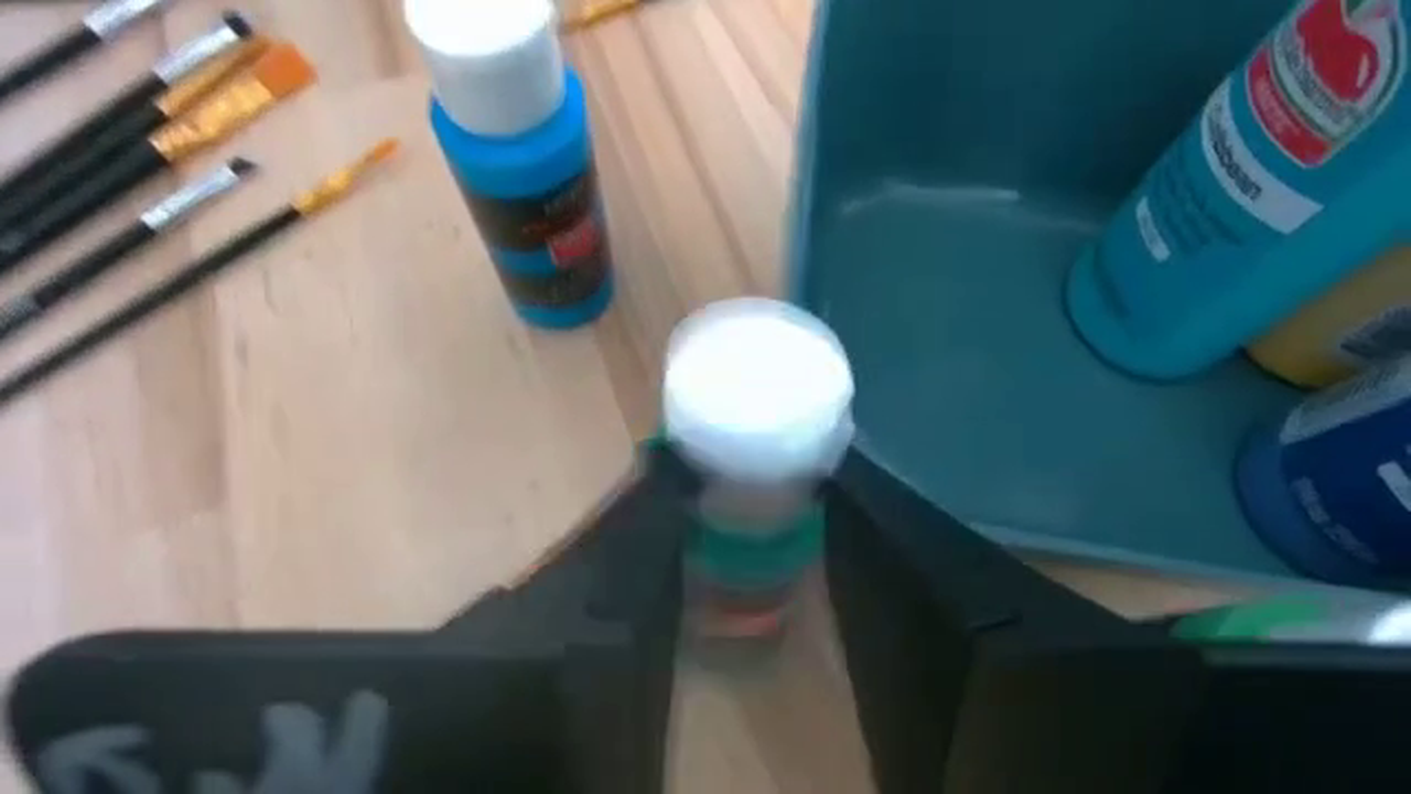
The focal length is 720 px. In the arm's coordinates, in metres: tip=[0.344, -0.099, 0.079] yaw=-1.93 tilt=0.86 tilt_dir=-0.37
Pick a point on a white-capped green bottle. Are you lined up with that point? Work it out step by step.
White-capped green bottle: at (746, 477)
Going straight down, the gripper lands at: (768, 521)
Gap right in the picture ≈ -0.005 m
Gap up in the picture ≈ 0.001 m
Picture right, in the arm's axes = (cos(yaw), sin(yaw)) = (cos(-1.93), sin(-1.93)) = (-0.352, -0.936)
Picture up, in the arm's axes = (-sin(yaw), cos(yaw)) = (0.936, -0.352)
Move = gap right * picture right + gap up * picture up = -0.005 * (-0.352, -0.936) + 0.001 * (0.936, -0.352) = (0.003, 0.004) m
Goal = tip + move = (0.344, -0.099) + (0.003, 0.004) = (0.347, -0.095) m
Length of the move = sqrt(0.003^2 + 0.004^2) = 0.005 m
Lined up (within 0.02 m)? 0.005 < 0.02, so yes
